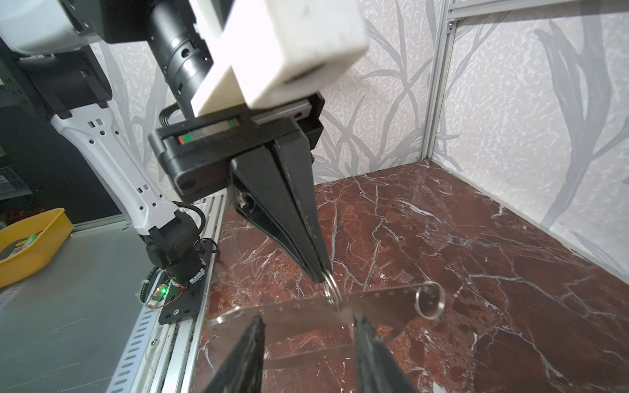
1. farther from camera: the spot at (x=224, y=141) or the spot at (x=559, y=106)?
The spot at (x=559, y=106), it's more distant.
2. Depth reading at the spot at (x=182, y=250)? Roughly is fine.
Roughly 41 centimeters from the viewpoint.
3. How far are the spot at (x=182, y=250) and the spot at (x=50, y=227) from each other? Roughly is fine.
About 52 centimeters apart.
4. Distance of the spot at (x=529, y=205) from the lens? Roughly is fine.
I'd say 52 centimeters.
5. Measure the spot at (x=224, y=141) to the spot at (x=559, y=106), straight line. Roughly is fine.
Looks like 64 centimeters.
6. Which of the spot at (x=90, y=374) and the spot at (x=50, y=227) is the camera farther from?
The spot at (x=50, y=227) is further away.
